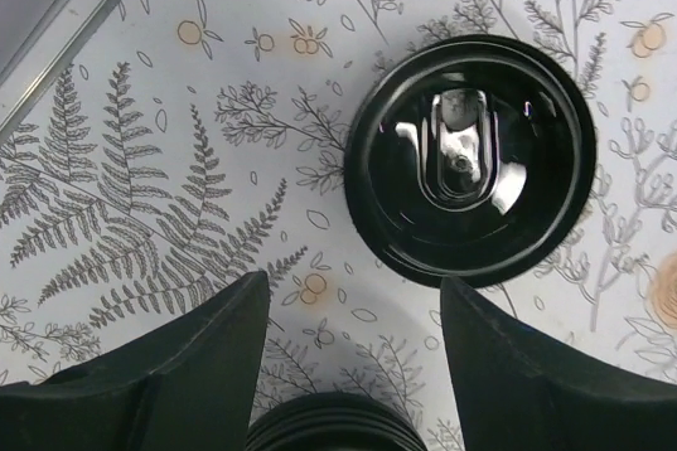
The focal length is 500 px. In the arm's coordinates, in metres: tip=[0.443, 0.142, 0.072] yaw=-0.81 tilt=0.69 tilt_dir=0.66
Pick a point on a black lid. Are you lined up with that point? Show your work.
Black lid: at (472, 153)
Spot straight below the gripper: (343, 247)
Offset right in the image: about 0.049 m
Offset up in the image: about 0.039 m
Image right, in the arm's axes = (cos(yaw), sin(yaw)) = (cos(-0.81), sin(-0.81)) = (0.689, -0.724)
Image up, in the arm's axes = (-sin(yaw), cos(yaw)) = (0.724, 0.689)
Move = offset right * image right + offset up * image up = 0.049 * (0.689, -0.724) + 0.039 * (0.724, 0.689) = (0.062, -0.009) m
New position = tip + move = (0.443, 0.142) + (0.062, -0.009) = (0.505, 0.133) m
Length of the move = sqrt(0.062^2 + (-0.009)^2) = 0.063 m
Lined up (within 0.02 m)? 0.063 >= 0.02, so no
